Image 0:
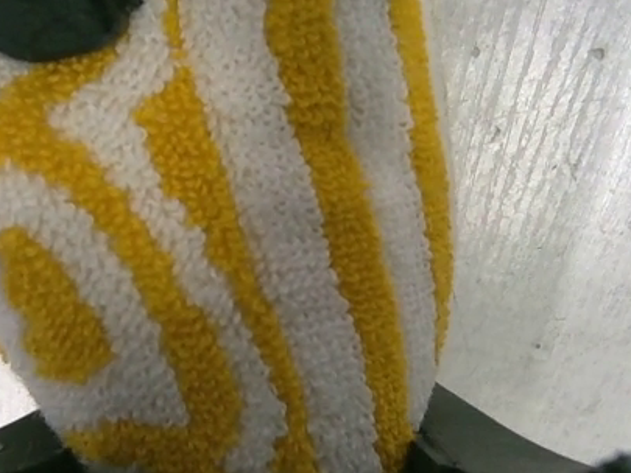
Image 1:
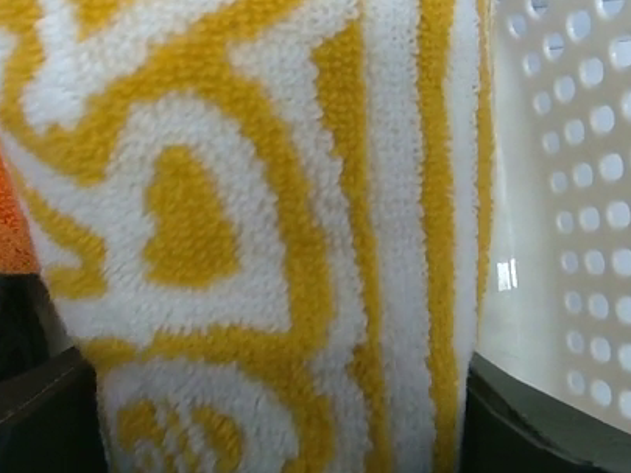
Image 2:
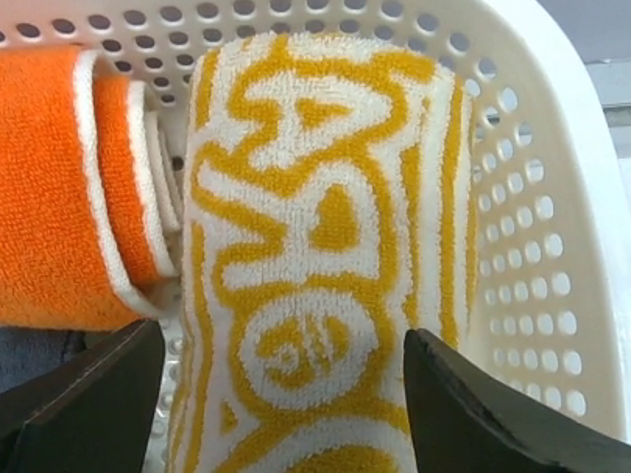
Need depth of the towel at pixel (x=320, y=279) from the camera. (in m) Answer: 0.151
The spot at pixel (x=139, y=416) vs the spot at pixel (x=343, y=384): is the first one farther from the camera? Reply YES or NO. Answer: NO
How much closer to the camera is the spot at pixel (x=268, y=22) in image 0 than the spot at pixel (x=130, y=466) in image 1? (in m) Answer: 0.029
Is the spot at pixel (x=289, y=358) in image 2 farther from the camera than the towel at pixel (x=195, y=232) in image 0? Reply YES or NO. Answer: YES
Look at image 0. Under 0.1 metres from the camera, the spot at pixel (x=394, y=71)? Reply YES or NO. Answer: YES
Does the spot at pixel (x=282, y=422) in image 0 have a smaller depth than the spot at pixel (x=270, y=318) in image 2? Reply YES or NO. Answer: YES
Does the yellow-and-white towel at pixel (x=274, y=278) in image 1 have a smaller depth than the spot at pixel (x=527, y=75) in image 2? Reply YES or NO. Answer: YES
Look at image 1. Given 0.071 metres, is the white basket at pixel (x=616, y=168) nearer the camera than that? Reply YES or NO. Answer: NO
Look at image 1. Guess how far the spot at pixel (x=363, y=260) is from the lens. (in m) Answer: 0.083
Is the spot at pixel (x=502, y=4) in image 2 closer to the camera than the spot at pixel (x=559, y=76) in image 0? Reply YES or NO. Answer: NO
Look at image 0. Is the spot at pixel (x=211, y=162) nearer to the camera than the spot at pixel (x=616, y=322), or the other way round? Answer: spot at pixel (x=211, y=162)
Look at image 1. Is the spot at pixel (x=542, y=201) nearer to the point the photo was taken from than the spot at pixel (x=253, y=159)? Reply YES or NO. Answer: NO
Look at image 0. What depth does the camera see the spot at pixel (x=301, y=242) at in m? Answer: 0.070
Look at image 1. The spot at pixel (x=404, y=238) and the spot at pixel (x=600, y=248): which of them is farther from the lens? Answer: spot at pixel (x=600, y=248)
